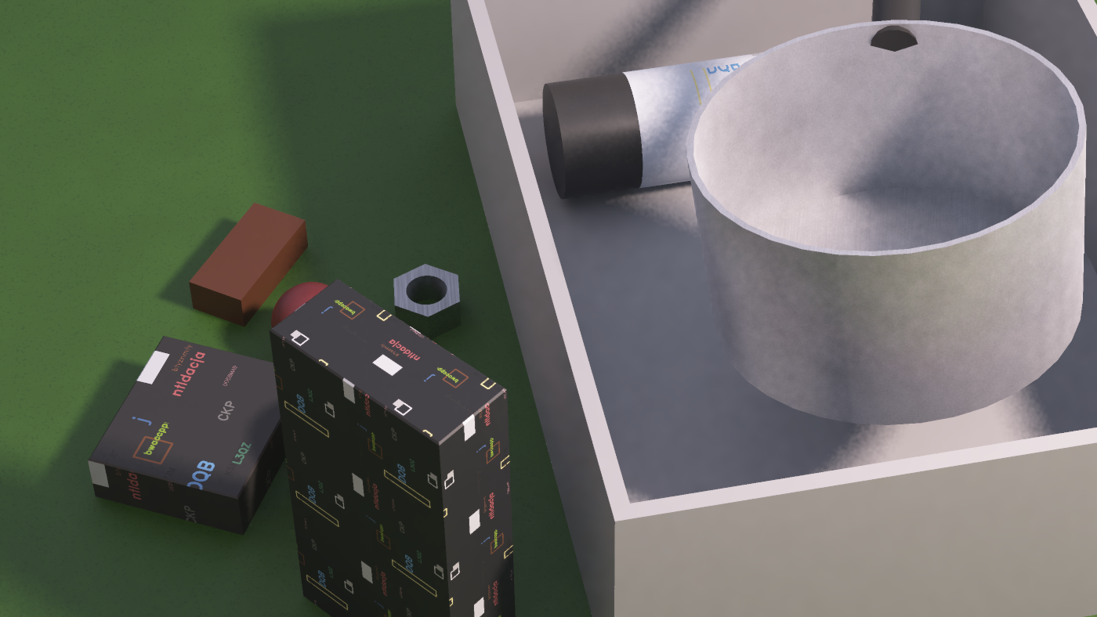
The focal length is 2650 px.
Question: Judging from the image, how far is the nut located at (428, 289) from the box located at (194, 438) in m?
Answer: Approximately 0.16 meters.

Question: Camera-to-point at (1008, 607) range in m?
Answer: Approximately 1.17 meters.

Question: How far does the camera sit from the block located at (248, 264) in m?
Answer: Approximately 1.32 meters.

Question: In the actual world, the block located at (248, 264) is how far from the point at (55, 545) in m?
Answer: Approximately 0.18 meters.

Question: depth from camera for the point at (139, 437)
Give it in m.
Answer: Approximately 1.23 meters.

